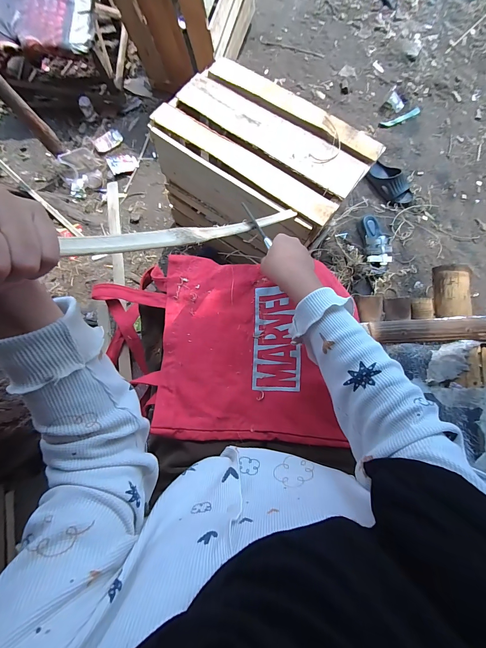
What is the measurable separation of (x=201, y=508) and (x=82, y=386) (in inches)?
7.26

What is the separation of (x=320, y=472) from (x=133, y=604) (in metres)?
0.243

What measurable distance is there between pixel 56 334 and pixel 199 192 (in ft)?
2.431

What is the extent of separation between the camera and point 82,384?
0.855 feet

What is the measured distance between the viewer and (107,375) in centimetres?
29.1

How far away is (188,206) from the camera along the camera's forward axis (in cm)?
93.9

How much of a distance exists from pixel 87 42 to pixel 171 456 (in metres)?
1.383

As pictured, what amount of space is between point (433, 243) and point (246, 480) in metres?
1.184

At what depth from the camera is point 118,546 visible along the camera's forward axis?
9.15 inches

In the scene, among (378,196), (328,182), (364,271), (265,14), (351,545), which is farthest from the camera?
(265,14)

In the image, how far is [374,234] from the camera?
1.091m

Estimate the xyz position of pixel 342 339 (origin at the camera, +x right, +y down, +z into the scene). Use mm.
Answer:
(117, 19, 336)

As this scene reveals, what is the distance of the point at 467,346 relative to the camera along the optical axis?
537 millimetres

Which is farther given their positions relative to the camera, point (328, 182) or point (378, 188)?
point (378, 188)

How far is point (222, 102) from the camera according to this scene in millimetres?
723

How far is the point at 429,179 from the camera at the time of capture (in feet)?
3.901

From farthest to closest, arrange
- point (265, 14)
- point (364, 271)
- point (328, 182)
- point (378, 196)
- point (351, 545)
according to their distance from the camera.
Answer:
1. point (265, 14)
2. point (378, 196)
3. point (364, 271)
4. point (328, 182)
5. point (351, 545)

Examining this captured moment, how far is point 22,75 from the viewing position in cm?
122.7

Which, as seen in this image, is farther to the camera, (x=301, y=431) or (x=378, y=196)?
(x=378, y=196)

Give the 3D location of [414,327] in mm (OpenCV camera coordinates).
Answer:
(329, 7, 545)

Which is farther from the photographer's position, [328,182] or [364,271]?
[364,271]

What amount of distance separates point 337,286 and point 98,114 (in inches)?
51.51

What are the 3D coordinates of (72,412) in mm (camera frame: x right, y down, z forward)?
(-156, 81, 261)
